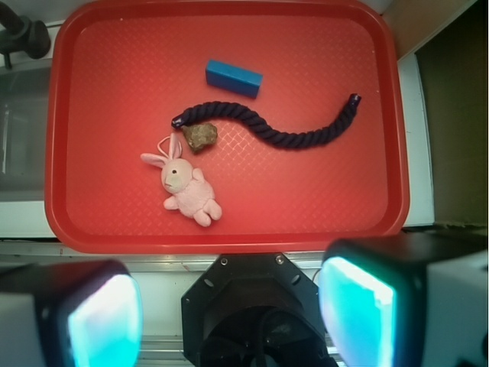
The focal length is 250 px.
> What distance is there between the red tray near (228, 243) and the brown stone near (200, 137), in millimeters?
117 mm.
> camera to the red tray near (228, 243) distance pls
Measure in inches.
10.5 in.
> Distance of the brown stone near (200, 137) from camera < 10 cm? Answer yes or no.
No.
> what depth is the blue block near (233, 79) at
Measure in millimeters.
266 mm.
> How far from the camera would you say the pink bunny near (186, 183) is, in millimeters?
254 mm.
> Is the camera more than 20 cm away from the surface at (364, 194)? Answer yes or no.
Yes.
